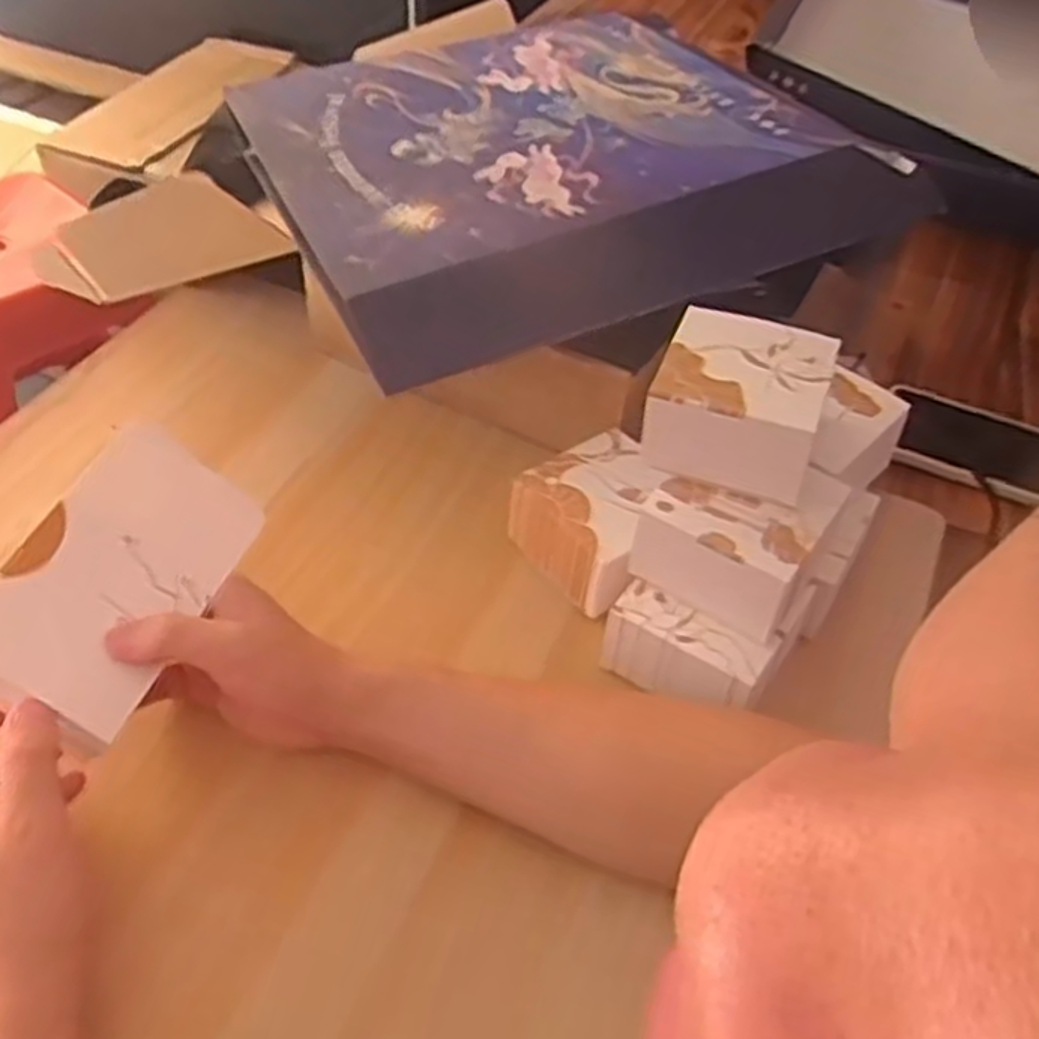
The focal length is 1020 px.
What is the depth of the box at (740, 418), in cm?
54.2
